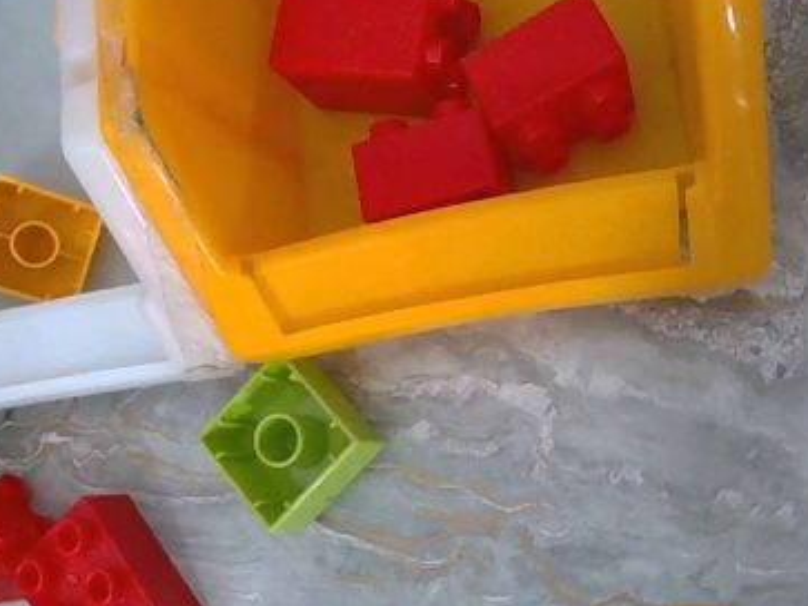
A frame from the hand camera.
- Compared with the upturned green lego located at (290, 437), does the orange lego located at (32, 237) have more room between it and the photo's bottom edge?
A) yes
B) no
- A
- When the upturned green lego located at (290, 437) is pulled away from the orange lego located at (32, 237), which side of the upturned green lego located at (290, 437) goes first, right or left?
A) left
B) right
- B
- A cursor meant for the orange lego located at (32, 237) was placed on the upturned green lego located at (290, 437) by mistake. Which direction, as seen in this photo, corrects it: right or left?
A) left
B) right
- A
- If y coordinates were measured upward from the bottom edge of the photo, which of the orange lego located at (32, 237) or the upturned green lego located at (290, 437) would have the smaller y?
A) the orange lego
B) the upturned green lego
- B
